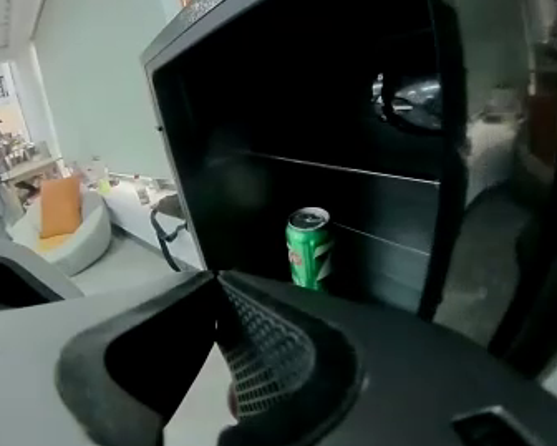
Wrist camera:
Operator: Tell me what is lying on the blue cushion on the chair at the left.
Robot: The cushion on that chair is orange, not blue, and nothing appears to be lying on it.
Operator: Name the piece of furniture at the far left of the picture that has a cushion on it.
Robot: A rounded armchair
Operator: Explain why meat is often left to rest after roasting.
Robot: Resting lets the juices settle back through the meat, so less runs out when it is cut.
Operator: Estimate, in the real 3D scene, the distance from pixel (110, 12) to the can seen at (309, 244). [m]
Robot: 1.55
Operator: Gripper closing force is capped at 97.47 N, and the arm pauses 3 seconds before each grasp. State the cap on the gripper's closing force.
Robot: 97.47 N
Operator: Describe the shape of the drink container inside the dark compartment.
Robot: It is a cylinder that narrows slightly at the top.
